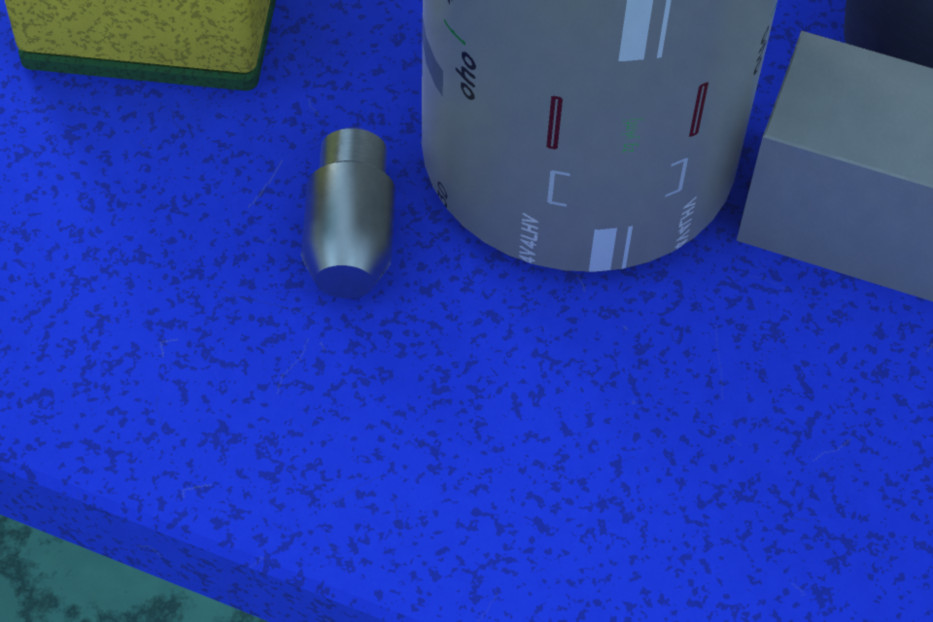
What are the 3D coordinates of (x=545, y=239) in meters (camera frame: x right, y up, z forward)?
(0.018, 0.016, 0.425)

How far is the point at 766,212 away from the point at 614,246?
0.037 meters

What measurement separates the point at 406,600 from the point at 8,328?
113mm

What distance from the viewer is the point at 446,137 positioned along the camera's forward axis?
421 millimetres

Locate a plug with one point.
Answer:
(349,215)

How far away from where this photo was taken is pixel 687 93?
1.265ft

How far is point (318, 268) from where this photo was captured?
0.422 m

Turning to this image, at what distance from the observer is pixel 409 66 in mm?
473

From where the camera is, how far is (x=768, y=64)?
47.6 centimetres

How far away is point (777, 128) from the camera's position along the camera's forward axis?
0.413 meters

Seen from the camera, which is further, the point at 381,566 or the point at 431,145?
the point at 431,145

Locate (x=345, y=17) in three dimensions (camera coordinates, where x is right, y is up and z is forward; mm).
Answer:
(-31, 75, 481)

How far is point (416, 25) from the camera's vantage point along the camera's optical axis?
0.480 meters

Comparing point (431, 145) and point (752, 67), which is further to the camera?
point (431, 145)

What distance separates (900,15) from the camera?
0.443 meters

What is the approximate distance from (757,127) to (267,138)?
0.121 metres

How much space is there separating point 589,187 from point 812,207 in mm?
55

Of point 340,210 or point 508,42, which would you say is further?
point 340,210
